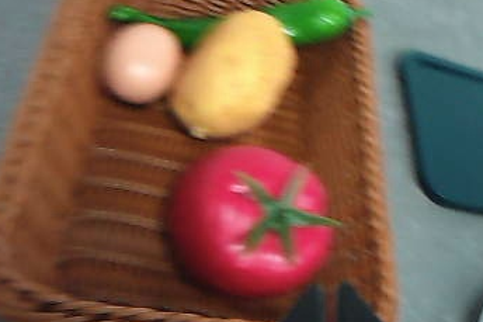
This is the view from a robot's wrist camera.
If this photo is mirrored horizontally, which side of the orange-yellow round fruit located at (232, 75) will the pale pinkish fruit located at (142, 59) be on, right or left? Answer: right
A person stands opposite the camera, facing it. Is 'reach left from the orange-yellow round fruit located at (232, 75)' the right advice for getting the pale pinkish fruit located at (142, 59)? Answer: no
